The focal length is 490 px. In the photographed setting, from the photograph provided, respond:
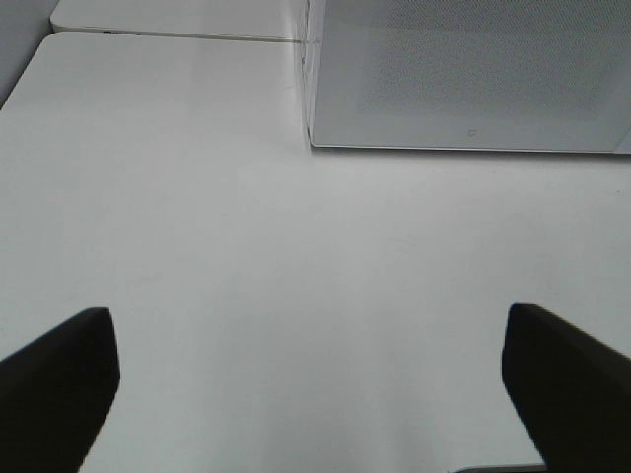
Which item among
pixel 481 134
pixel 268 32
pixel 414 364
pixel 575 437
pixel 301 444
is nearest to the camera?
pixel 575 437

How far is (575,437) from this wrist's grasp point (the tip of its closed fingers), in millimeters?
58

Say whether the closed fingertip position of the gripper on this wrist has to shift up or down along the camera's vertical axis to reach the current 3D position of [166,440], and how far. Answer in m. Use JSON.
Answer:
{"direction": "down", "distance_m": 0.126}

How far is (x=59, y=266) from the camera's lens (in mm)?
431

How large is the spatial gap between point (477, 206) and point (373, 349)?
0.204 metres

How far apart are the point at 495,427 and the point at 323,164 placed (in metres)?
0.303

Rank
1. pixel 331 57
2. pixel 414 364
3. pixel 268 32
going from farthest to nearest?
pixel 268 32 → pixel 331 57 → pixel 414 364

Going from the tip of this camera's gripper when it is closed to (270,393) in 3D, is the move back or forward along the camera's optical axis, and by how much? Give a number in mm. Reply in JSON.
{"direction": "forward", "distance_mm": 248}

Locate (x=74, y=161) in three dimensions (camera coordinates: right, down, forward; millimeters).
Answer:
(-253, -57, 518)

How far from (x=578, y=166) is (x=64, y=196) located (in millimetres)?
554

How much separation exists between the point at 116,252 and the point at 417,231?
0.285 metres

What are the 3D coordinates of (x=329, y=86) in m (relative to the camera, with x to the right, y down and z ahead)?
(0.016, -0.125, 0.471)

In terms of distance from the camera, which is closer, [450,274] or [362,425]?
[362,425]

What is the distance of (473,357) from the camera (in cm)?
39.5

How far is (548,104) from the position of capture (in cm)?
50.2

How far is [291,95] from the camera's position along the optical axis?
2.040 ft

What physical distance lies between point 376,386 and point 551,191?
0.993 ft

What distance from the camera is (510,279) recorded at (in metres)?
0.451

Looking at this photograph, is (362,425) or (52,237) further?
(52,237)

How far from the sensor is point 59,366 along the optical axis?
0.310 ft

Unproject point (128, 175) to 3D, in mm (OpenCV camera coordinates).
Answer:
(-192, -41, 509)

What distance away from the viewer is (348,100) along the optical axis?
1.594 ft

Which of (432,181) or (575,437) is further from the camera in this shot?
(432,181)

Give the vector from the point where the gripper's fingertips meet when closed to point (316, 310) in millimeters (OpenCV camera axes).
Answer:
(3, 51, 297)

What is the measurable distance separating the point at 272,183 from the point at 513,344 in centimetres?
41.4

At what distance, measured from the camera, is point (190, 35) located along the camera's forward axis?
0.698 m

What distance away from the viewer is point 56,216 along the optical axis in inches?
18.40
